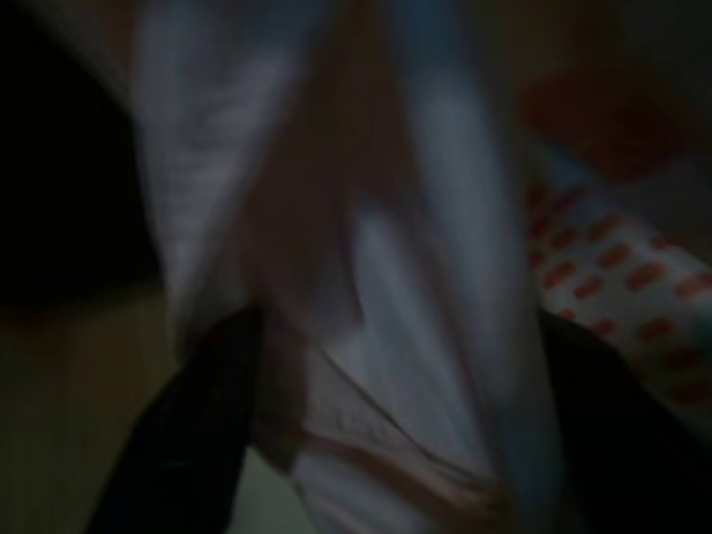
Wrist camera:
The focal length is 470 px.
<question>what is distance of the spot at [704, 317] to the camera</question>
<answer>9.0 cm.</answer>
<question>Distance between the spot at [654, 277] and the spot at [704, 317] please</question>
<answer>1.2 cm.</answer>
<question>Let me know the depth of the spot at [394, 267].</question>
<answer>9.9 cm.</answer>
